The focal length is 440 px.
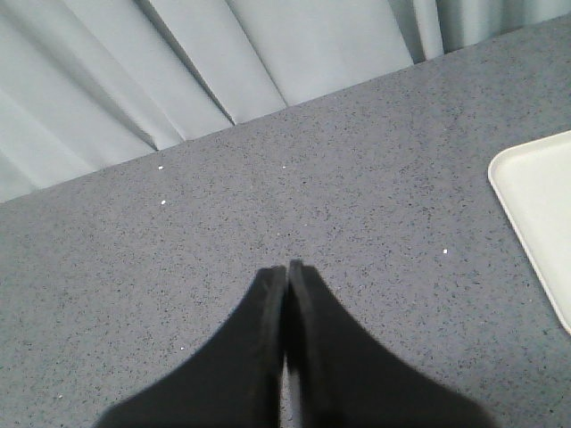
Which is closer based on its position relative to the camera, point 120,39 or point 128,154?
point 120,39

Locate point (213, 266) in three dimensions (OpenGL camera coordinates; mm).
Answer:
(-88, -87, -529)

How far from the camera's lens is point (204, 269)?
532 mm

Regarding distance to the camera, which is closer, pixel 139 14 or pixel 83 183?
pixel 139 14

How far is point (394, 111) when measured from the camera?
0.579 m

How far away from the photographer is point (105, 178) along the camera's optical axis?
0.719 meters

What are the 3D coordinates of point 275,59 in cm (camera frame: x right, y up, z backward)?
(-1.5, 18.8, -61.1)

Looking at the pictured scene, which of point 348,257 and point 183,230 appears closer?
point 348,257

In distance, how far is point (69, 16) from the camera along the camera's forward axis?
538 mm

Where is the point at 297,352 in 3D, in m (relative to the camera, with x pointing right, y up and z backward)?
(0.002, -0.033, -0.091)

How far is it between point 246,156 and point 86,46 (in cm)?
25.1

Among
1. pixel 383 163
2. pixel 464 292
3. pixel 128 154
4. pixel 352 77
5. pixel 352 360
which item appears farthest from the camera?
pixel 128 154

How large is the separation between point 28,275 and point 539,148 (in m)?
0.685

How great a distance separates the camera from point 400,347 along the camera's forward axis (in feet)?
1.298

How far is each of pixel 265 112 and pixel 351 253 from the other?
29.1 cm

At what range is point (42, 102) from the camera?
626mm

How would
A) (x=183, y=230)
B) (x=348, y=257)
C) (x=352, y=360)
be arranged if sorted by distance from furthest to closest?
(x=183, y=230) > (x=348, y=257) > (x=352, y=360)

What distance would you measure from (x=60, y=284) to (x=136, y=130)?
251 mm

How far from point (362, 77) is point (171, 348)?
43.9cm

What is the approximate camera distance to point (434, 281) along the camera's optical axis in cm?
42.1

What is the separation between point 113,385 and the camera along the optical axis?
18.86 inches

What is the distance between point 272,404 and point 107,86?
628 millimetres

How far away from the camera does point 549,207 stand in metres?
0.423
